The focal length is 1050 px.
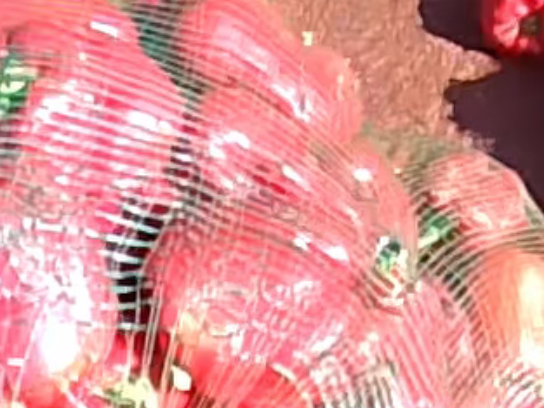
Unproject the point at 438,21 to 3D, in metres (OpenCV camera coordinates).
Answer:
(0.190, -0.208, 1.204)

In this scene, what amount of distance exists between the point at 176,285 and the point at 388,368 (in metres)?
0.12

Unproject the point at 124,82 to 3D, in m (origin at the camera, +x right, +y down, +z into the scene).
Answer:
(-0.079, -0.065, 0.553)

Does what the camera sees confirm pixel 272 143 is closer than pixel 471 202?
Yes

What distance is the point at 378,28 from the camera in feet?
3.92

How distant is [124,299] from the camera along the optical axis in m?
0.51

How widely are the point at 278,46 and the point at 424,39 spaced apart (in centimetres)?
59.3

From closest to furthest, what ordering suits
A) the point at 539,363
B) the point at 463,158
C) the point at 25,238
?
the point at 25,238 < the point at 539,363 < the point at 463,158

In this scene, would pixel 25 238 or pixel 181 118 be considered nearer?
pixel 25 238

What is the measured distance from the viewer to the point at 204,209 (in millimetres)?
528

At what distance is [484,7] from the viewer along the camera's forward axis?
1143 millimetres

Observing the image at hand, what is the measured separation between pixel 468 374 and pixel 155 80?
0.41 metres

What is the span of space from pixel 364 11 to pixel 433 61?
10.2cm

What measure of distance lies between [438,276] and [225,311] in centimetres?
41.3

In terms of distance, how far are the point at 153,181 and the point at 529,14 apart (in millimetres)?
700

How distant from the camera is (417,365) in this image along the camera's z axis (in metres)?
0.56

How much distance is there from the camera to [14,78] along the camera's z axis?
53.0 cm

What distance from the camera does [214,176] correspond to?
0.56 m

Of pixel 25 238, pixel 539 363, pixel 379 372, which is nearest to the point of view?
pixel 25 238

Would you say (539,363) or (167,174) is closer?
(167,174)

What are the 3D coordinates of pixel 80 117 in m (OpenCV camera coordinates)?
(-0.098, -0.045, 0.532)

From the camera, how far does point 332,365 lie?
1.685 feet

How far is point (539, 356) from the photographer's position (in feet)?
2.83
